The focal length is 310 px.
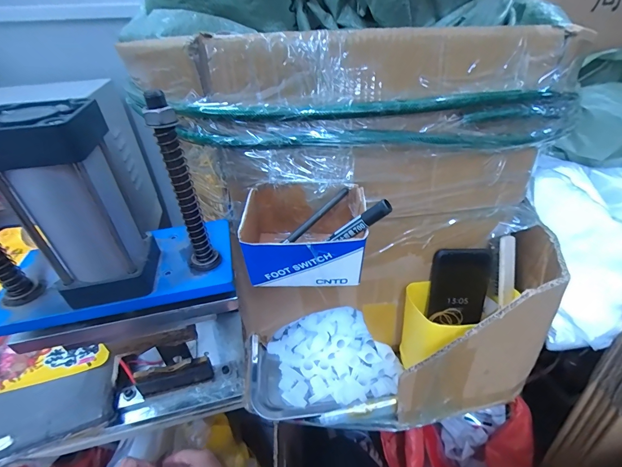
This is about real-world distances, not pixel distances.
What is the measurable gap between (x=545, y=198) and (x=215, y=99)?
643mm

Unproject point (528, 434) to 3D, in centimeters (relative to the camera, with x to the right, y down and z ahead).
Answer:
(49.4, 45.6, 70.6)

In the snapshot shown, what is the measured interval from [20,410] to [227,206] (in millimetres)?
406

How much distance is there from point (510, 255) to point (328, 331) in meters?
0.28

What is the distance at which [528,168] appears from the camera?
39.4 centimetres

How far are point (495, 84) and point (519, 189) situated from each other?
141mm

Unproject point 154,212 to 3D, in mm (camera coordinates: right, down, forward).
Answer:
(-431, -58, 850)

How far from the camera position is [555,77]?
350mm

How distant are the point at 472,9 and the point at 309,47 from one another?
226mm

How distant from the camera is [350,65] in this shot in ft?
1.01

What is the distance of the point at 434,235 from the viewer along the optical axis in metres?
0.41

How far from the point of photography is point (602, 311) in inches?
19.64

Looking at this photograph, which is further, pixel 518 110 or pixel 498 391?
pixel 498 391

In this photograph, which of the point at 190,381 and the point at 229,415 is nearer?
the point at 190,381

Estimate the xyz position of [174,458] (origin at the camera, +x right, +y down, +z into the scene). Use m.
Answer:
(-0.205, 0.338, 0.466)

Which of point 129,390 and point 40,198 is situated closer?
point 40,198

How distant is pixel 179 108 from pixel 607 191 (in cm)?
88.9

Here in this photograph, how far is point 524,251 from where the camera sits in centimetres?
43.7

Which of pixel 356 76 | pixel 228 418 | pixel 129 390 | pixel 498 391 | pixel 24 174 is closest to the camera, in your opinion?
pixel 24 174

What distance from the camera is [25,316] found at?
0.29 m

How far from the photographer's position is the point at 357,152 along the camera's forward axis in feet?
1.13

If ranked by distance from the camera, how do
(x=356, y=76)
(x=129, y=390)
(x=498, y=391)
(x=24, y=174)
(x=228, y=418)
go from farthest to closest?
(x=228, y=418) → (x=129, y=390) → (x=498, y=391) → (x=356, y=76) → (x=24, y=174)

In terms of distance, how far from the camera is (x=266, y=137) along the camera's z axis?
32.6cm
